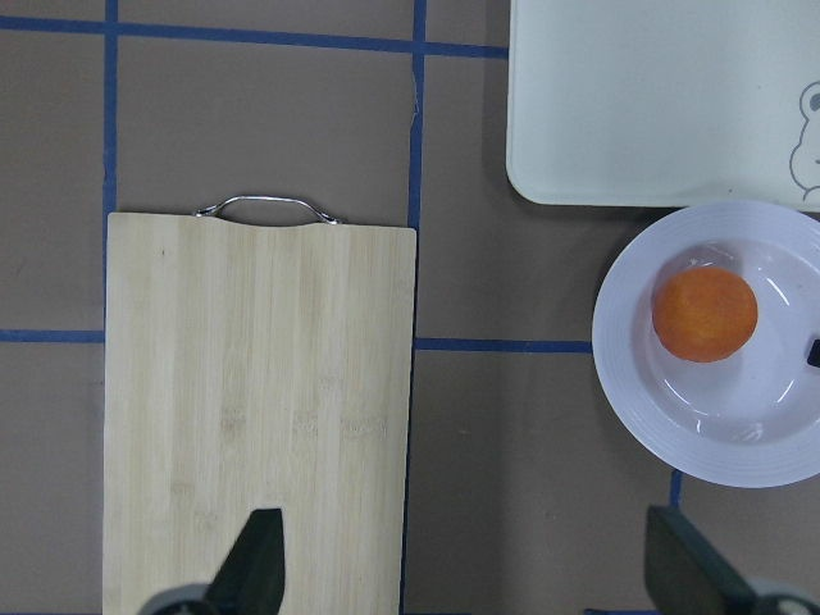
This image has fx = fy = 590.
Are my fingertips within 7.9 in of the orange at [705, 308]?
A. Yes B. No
B
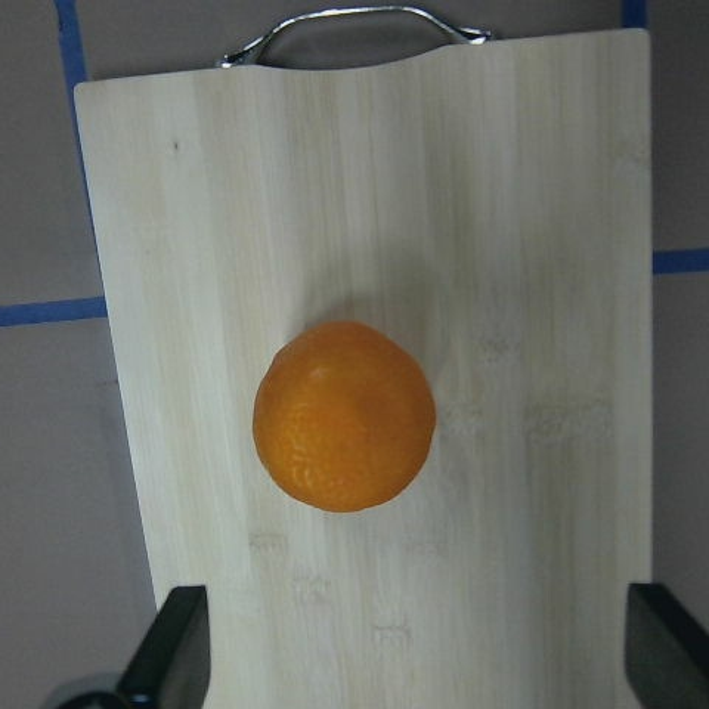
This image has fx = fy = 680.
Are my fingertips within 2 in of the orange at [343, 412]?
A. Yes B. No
B
